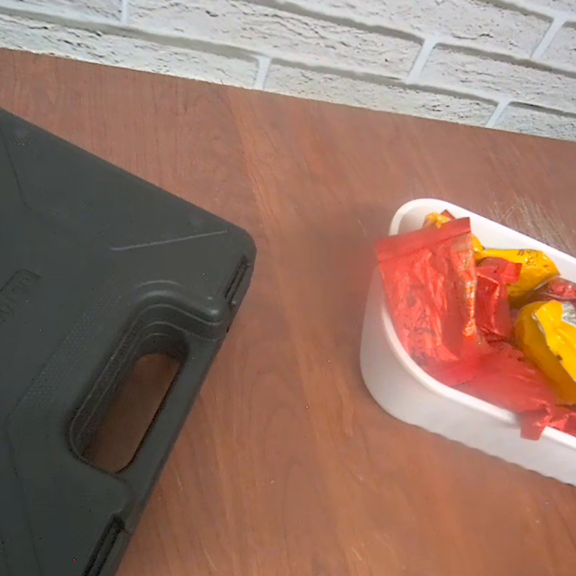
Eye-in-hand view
Toward the red tea bag at <423, 258>, the white storage box at <418, 400> must move in the image in this vertical direction: up.
Centring the white storage box at <418, 400> horizontally in the photo means moving it to the left.
To reach the horizontal middle of the picture, the red tea bag at <423, 258> must slide left.
